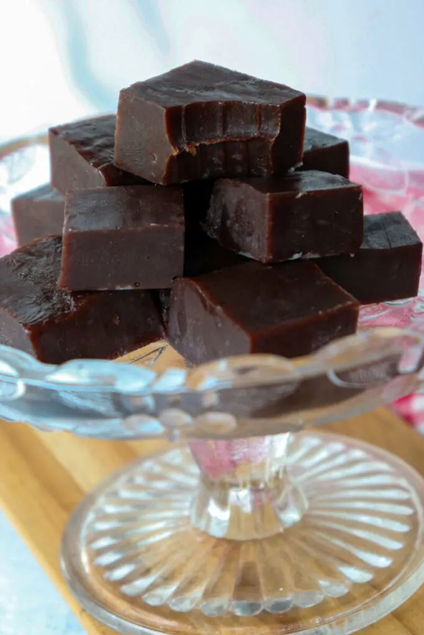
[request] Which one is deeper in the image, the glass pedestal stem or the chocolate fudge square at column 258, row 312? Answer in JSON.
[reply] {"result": "glass pedestal stem"}
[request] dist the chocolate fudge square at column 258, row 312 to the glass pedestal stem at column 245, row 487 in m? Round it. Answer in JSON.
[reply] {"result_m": 0.08}
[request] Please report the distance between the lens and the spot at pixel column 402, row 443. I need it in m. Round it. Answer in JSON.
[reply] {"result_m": 0.34}
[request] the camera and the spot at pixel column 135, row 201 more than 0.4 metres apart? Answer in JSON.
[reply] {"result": false}
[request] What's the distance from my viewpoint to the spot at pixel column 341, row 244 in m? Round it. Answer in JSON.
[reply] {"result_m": 0.27}
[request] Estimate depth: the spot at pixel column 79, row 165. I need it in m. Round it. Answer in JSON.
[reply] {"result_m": 0.29}
